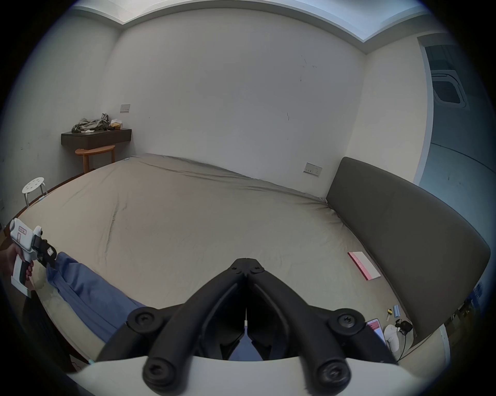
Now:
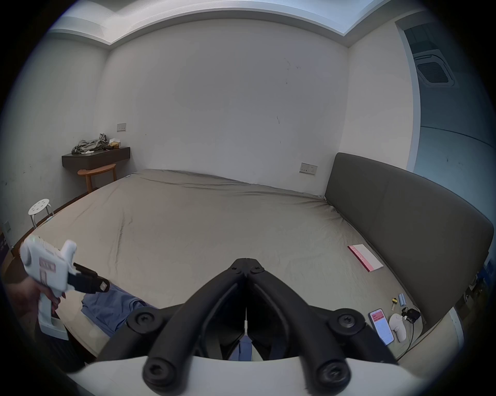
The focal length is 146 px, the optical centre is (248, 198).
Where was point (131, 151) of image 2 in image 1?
[132, 134]
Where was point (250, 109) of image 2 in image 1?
[261, 102]
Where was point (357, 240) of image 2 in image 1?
[357, 247]
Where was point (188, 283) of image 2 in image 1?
[184, 281]
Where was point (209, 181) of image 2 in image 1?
[210, 171]
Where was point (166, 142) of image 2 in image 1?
[169, 127]
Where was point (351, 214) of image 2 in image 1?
[352, 220]
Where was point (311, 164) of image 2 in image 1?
[316, 165]
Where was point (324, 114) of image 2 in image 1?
[335, 117]
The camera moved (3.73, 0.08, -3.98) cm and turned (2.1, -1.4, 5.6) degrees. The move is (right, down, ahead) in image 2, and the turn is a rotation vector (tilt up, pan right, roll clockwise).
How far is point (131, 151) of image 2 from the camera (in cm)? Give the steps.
Match in image 1: (132, 134)
Lens distortion: too large to triangulate
Depth ≈ 132.5 cm
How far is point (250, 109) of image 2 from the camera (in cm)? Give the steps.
Match in image 1: (261, 102)
Lens distortion: too large to triangulate
Depth ≈ 117.9 cm
